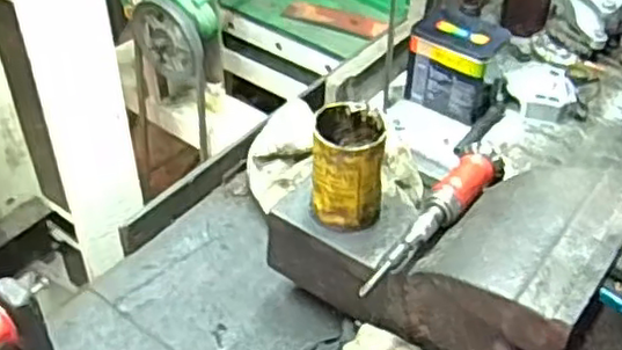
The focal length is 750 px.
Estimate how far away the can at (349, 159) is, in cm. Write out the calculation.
Endpoints: (352, 103), (342, 230)
True size ~ 13.2 cm
Size in the image = sqrt((352 - 342)**2 + (230 - 103)**2) = 127 px
Depth = focal length * true size / size in the image = 750 * 13.2 / 127 = 78.0 cm
